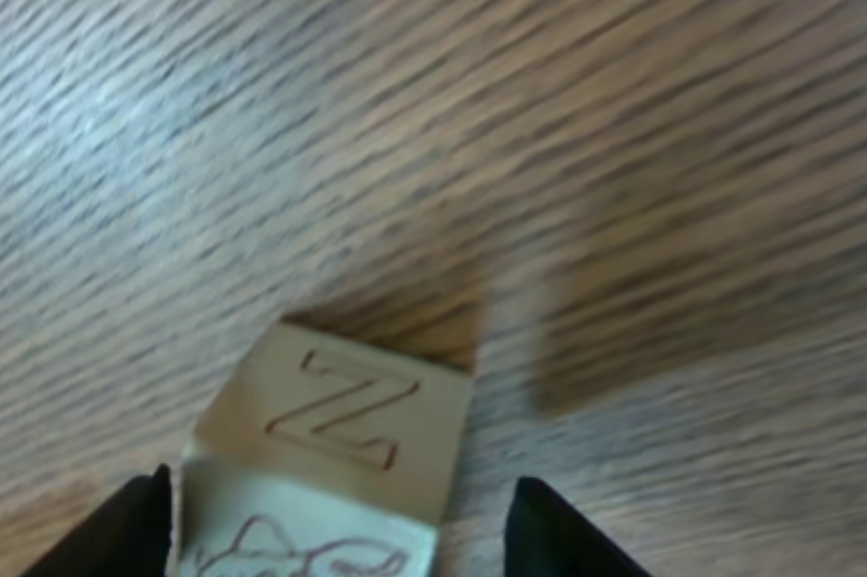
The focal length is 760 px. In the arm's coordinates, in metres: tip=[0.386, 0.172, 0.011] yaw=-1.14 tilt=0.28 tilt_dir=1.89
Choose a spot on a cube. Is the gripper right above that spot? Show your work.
Cube: pixel (323, 450)
Spot straight below the gripper: (336, 513)
Offset right in the picture ≈ -0.001 m
Offset up in the picture ≈ 0.010 m
Picture right, in the arm's axes = (cos(yaw), sin(yaw)) = (cos(-1.14), sin(-1.14)) = (0.418, -0.909)
Picture up, in the arm's axes = (-sin(yaw), cos(yaw)) = (0.909, 0.418)
Move = offset right × picture right + offset up × picture up = -0.001 × (0.418, -0.909) + 0.010 × (0.909, 0.418) = (0.009, 0.005) m
New position = tip + move = (0.386, 0.172) + (0.009, 0.005) = (0.395, 0.177) m
Length of the move = √(0.009² + 0.005²) = 0.010 m
Lined up (within 0.02 m)? 0.010 < 0.02, so yes
